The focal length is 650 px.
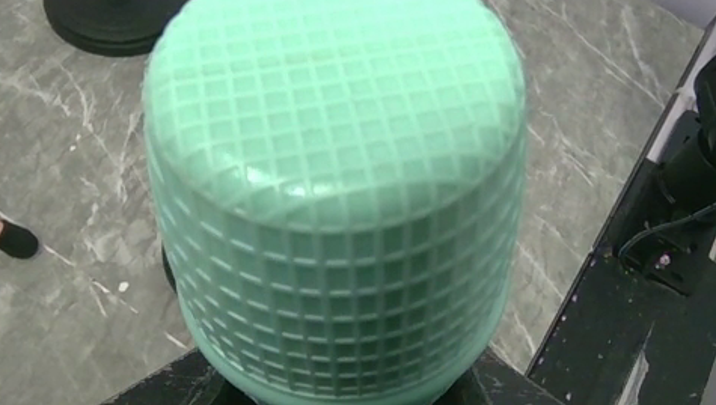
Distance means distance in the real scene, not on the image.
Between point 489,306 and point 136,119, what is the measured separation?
0.477 meters

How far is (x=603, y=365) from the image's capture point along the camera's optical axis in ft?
1.487

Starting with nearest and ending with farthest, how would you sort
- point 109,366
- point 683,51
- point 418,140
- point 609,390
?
point 418,140 < point 109,366 < point 609,390 < point 683,51

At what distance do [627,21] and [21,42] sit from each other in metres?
0.575

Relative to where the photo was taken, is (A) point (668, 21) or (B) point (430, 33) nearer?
(B) point (430, 33)

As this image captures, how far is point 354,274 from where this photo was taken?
0.060 m

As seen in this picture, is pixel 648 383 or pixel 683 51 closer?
pixel 648 383

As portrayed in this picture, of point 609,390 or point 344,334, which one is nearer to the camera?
point 344,334

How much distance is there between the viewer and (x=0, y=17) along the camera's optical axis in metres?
0.544

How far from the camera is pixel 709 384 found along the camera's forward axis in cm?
45.6

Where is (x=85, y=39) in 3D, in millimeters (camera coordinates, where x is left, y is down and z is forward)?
(216, -128, 532)

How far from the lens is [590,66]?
2.073 feet

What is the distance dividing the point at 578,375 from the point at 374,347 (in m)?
0.422

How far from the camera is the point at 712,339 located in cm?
47.7

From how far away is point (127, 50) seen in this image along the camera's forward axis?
53.9cm

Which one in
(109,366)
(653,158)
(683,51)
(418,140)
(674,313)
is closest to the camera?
(418,140)

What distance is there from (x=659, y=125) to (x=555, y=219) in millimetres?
170

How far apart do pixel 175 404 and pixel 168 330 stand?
35.5 cm

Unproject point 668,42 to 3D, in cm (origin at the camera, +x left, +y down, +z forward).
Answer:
(-32.6, -16.7, 67.5)

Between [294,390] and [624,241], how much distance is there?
48.6 centimetres

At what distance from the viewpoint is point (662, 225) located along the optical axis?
1.677ft

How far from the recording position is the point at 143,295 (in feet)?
1.416

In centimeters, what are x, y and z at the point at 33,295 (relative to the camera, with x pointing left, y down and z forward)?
(20.7, 6.0, 42.0)
